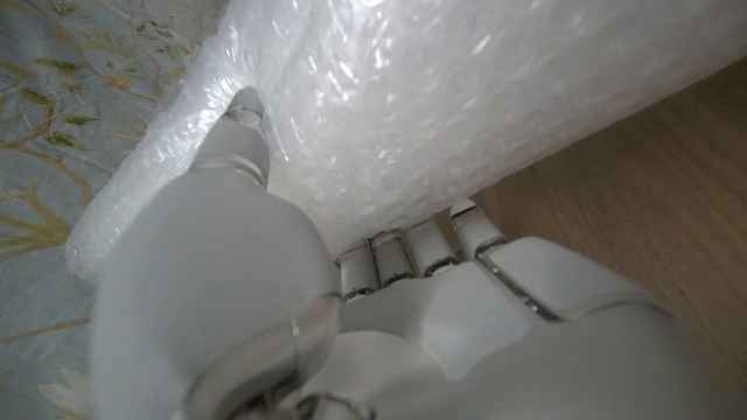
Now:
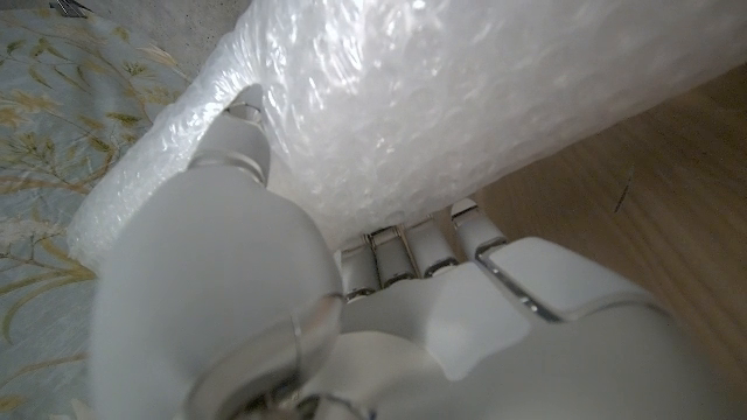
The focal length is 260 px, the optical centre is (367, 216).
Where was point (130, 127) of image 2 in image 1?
[69, 76]
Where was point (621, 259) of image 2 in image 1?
[641, 148]
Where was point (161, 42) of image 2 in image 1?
out of view
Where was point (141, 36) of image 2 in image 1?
out of view
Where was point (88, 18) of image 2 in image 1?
out of view
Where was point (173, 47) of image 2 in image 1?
out of view
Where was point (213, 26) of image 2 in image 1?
out of view
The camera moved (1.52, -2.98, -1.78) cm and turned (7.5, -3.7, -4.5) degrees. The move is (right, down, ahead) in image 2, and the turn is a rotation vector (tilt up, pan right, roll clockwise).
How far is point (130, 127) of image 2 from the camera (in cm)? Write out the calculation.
Same point in image 1: (69, 76)
Lens distortion: small, but non-square pixels can throw off triangulation
Depth ≈ 49.5 cm
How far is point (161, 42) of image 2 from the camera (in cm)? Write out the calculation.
Same point in image 1: out of view, so can't triangulate
Depth ≈ 82.7 cm
